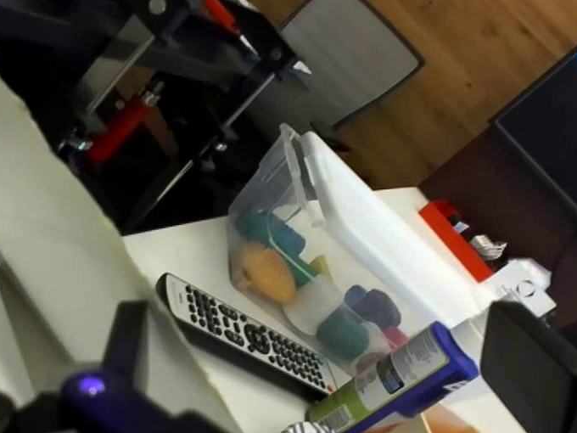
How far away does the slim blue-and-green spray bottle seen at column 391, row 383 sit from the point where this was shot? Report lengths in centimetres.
It's roughly 50.2 centimetres from the lens.
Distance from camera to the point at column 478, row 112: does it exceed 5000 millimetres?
No
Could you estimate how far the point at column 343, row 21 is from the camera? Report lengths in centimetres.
Maybe 222.1 centimetres.
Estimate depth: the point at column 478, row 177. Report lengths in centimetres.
Approximately 205.5 centimetres.
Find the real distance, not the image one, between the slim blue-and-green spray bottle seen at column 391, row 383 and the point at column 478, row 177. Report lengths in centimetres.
roughly 165.1 centimetres
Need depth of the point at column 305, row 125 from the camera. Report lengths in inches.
92.3 inches or so.
